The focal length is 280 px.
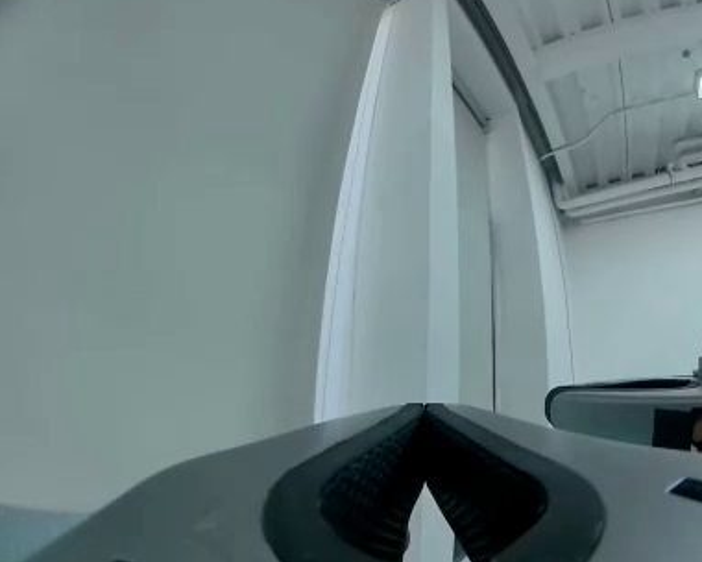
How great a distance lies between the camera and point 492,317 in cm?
99.7

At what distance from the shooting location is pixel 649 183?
1.277 metres

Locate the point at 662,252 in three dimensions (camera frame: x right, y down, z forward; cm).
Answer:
(251.5, -22.1, 141.1)

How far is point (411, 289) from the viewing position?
392mm

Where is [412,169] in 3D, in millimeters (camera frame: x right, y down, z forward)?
(101, -193, 448)

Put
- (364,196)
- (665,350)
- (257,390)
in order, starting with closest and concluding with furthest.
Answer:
(257,390) < (364,196) < (665,350)

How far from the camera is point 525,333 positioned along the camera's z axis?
0.929 m

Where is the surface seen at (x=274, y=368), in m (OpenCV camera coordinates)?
(-0.113, 0.127, 0.404)

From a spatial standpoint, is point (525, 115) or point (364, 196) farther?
point (525, 115)

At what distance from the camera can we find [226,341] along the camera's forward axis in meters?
0.365

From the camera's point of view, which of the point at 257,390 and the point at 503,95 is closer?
the point at 257,390

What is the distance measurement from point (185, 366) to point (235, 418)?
0.311 ft

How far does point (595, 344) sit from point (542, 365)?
1.521 m

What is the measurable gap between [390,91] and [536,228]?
0.854 meters

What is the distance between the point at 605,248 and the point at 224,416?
2.787m

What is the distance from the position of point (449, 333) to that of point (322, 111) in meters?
0.487

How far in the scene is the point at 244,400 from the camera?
1.203ft

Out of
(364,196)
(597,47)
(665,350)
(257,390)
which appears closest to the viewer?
(257,390)

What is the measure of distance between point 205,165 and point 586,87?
80.22 inches

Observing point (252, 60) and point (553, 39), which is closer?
point (252, 60)

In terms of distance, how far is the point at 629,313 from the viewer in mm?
1549

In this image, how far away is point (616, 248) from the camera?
171.7cm

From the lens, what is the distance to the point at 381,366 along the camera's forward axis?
15.77 inches
